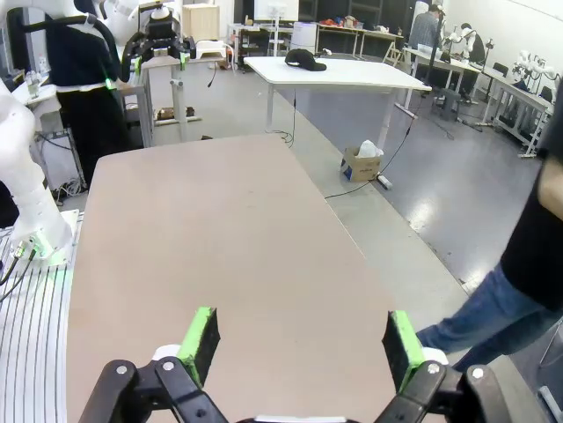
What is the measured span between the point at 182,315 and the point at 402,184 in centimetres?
253.6

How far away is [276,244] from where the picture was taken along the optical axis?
0.665 metres

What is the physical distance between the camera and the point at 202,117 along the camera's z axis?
11.269ft

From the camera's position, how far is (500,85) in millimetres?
3682

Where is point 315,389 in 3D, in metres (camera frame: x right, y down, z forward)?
(0.052, 0.255, 0.435)

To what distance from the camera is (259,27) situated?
15.766 feet

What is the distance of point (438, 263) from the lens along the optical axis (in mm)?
1963

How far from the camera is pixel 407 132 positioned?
3436 mm

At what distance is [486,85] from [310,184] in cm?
585.7

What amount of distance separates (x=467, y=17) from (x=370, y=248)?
5.355 m

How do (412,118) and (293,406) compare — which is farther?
(412,118)

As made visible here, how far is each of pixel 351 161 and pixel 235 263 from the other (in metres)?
2.105

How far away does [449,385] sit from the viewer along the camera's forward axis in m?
0.084

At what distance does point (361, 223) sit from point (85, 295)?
6.401 ft

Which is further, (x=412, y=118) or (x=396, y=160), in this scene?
(x=412, y=118)

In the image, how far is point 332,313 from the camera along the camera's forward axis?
0.546 m

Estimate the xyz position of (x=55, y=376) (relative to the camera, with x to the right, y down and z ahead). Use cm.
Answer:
(-49.4, 33.6, 50.7)

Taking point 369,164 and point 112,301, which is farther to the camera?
point 369,164

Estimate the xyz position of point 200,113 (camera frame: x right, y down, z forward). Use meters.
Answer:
(-0.963, -1.300, 3.511)

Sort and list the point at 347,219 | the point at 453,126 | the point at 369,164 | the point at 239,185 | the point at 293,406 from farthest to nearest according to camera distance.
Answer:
the point at 453,126, the point at 369,164, the point at 347,219, the point at 239,185, the point at 293,406

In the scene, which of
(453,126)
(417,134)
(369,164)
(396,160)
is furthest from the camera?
(453,126)

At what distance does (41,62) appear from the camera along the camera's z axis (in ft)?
7.244

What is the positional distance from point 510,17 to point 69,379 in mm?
6483
